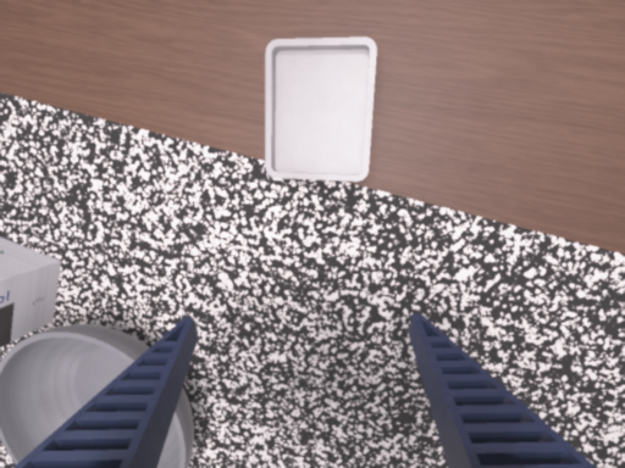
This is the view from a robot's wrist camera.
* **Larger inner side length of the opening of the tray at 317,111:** 2.5 inches
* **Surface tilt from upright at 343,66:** 90 deg
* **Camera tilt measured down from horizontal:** 74 deg
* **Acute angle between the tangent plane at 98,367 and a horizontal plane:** 0 deg
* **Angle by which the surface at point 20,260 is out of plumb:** 0 deg
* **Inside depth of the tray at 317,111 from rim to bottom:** 0.3 inches
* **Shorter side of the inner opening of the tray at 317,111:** 2.0 inches
